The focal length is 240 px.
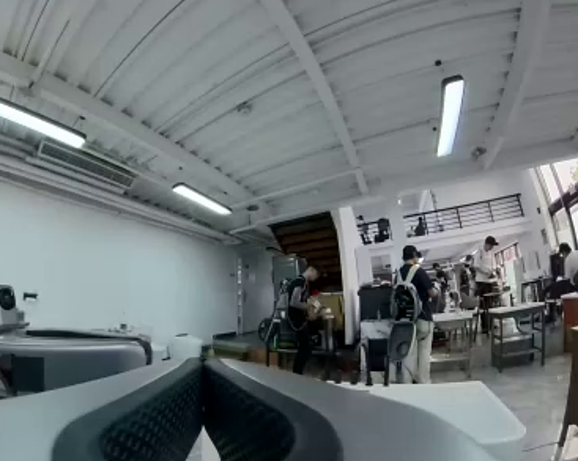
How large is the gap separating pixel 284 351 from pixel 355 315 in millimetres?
1320

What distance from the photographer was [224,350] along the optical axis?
4.032m

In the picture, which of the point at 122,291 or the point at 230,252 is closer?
the point at 122,291

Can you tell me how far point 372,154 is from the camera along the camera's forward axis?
311.4 cm

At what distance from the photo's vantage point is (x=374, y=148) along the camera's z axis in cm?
298.5

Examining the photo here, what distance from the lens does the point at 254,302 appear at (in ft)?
17.933

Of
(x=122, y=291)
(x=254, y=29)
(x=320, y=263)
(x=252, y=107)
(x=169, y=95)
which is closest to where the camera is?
(x=254, y=29)

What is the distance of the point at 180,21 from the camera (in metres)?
1.150

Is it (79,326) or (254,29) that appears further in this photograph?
(79,326)

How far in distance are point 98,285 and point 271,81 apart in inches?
127.54

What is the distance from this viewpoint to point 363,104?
224.2 cm

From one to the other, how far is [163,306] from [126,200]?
190.4cm

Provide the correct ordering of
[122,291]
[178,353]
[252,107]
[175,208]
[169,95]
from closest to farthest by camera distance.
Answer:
[169,95]
[252,107]
[122,291]
[178,353]
[175,208]

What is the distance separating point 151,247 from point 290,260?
2.439m

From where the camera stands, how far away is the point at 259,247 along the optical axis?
5.650 metres

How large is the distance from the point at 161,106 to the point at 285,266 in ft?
10.759

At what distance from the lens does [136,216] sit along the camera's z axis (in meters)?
3.192

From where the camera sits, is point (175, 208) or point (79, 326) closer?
point (79, 326)

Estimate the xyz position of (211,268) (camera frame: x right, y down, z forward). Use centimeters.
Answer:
(-159.6, 81.1, 480.0)

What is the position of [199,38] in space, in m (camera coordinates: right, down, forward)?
(-0.515, -1.348, 1.312)

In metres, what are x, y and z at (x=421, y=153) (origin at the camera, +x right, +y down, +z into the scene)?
(1.802, -1.000, 3.158)

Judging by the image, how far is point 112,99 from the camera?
1533 mm

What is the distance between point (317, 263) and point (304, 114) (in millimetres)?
3380
